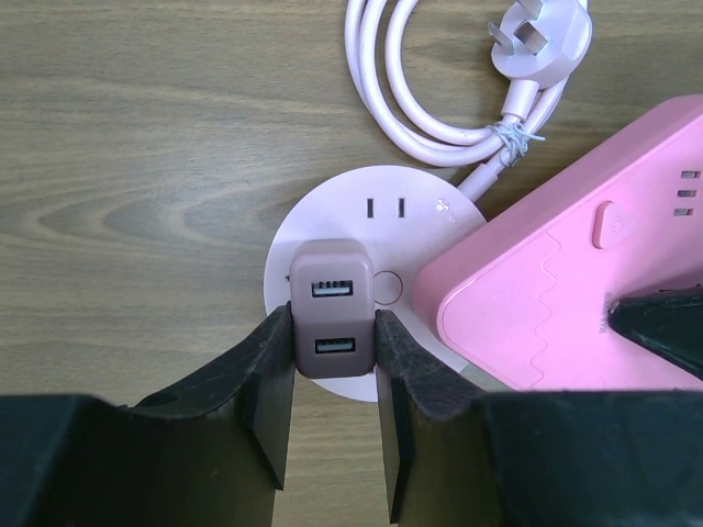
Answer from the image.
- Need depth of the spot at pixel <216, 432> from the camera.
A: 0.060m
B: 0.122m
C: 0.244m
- A: 0.060m
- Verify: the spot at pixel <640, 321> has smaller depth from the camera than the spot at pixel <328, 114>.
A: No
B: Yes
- B: Yes
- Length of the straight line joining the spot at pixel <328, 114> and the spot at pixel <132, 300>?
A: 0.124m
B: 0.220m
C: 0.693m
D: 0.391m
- A: 0.124m
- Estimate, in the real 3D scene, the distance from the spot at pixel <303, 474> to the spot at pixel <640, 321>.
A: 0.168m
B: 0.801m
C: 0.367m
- A: 0.168m
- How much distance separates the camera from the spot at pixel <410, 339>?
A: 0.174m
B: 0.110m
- B: 0.110m
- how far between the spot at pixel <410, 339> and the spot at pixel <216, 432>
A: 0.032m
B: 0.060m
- B: 0.060m
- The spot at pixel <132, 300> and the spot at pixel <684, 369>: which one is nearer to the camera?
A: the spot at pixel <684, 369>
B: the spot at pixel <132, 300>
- A: the spot at pixel <684, 369>
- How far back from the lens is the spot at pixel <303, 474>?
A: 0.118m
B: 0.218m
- B: 0.218m
